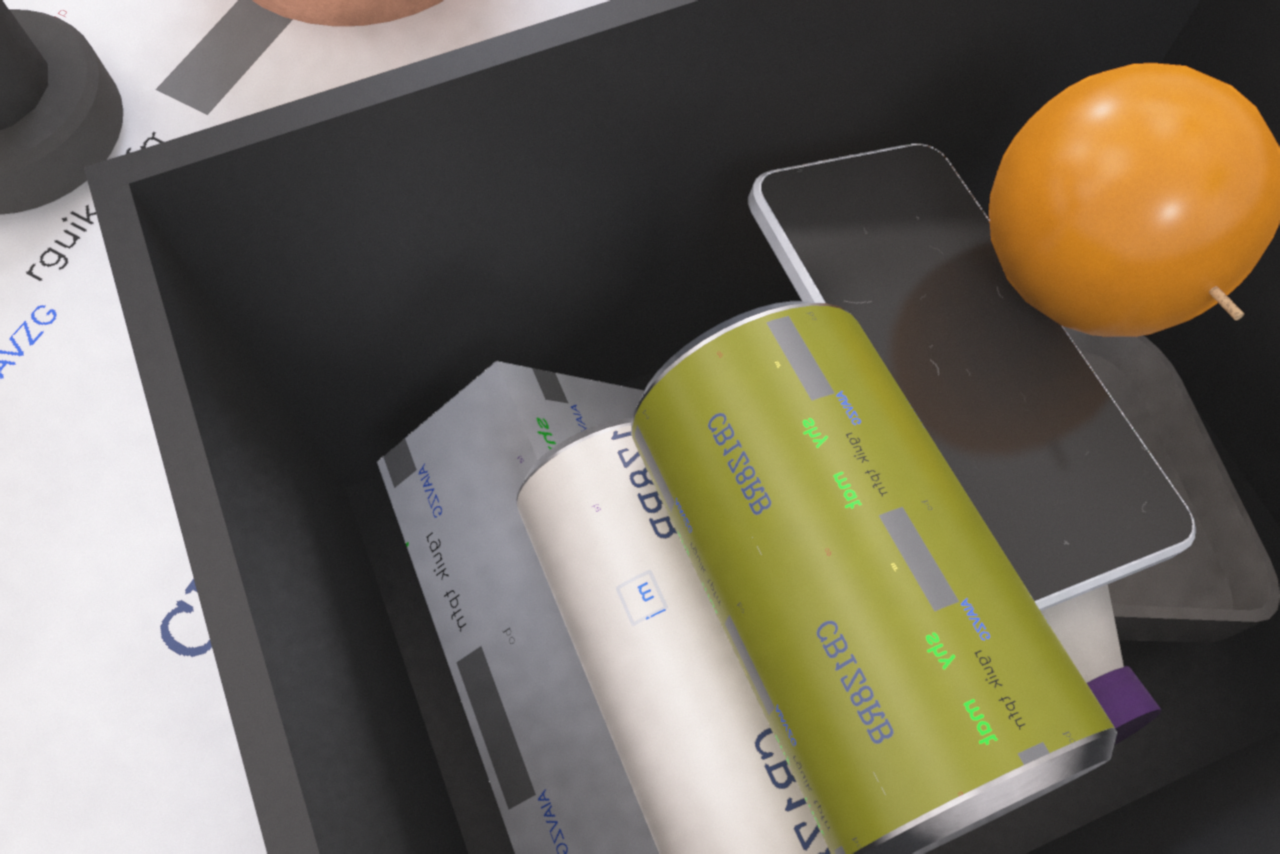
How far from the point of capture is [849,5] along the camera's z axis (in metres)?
0.317

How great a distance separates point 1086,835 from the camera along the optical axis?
379mm

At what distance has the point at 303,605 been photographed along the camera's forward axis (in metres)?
0.278

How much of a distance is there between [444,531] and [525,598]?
0.043 m

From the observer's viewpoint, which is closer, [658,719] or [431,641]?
[658,719]

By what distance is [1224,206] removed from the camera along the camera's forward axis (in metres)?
0.268

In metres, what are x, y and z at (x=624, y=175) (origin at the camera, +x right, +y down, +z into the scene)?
(-0.005, -0.081, 0.346)

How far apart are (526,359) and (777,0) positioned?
177 millimetres

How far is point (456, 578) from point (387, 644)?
0.208ft

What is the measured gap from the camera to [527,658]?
13.43 inches

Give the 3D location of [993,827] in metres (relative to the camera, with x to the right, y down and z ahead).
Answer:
(0.135, 0.153, 0.410)

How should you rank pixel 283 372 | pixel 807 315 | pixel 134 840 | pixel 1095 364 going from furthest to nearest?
pixel 1095 364 → pixel 134 840 → pixel 283 372 → pixel 807 315

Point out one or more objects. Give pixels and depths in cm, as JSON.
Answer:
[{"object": "can", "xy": [860, 585], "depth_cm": 22.3}]

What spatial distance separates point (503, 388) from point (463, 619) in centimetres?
7.8

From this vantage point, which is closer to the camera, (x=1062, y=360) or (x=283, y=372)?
(x=1062, y=360)

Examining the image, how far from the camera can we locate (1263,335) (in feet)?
1.401

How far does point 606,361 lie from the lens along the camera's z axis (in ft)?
1.504

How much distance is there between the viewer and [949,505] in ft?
0.773
